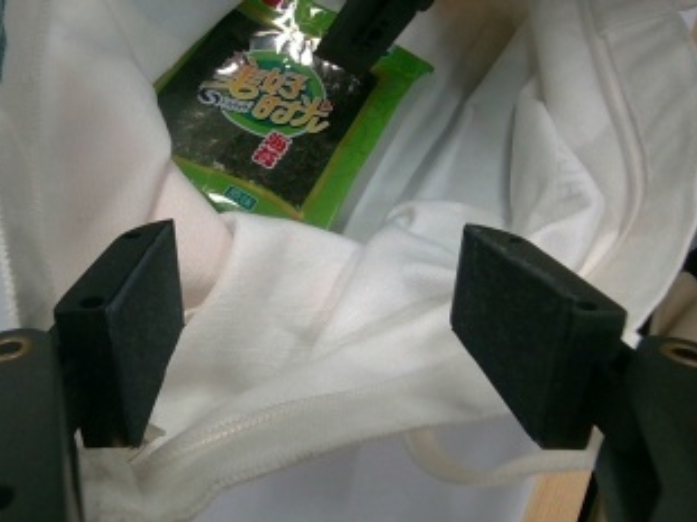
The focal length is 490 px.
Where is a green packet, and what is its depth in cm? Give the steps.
Pixel: (277, 120)
Opposite edges: (191, 51), (363, 162)
Size in the image = √((363 - 191)² + (162 - 51)²) = 205 px
Actual size ≈ 9.4 cm
Depth = focal length · actual size / size in the image = 490 · 9.4 / 205 = 22.5 cm
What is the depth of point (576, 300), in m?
0.075
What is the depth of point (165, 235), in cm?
10.0
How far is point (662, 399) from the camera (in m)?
0.061
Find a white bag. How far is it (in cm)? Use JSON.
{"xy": [545, 145], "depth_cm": 19.8}
